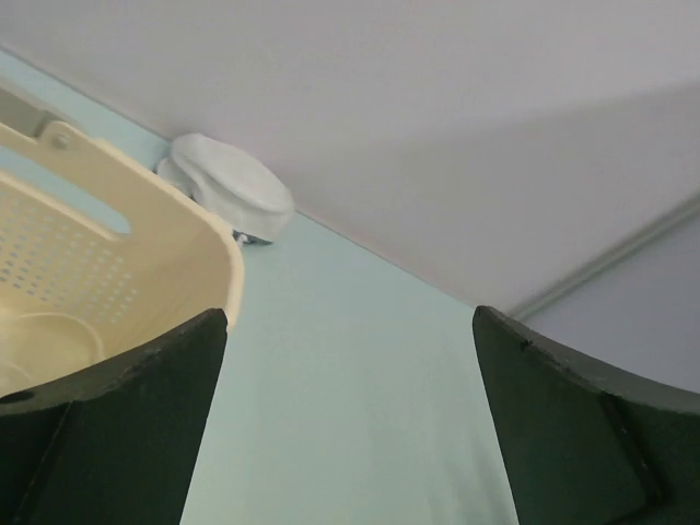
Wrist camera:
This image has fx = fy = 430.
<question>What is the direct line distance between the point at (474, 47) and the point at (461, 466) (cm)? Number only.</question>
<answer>59.7</answer>
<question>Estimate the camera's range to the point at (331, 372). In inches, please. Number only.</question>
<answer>21.6</answer>
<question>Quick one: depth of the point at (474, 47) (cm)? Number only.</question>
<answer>60.0</answer>
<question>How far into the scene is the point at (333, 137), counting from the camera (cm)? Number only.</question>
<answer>67.8</answer>
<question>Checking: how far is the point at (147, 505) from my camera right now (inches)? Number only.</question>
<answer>3.7</answer>
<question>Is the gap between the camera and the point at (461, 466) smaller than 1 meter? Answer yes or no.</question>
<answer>Yes</answer>
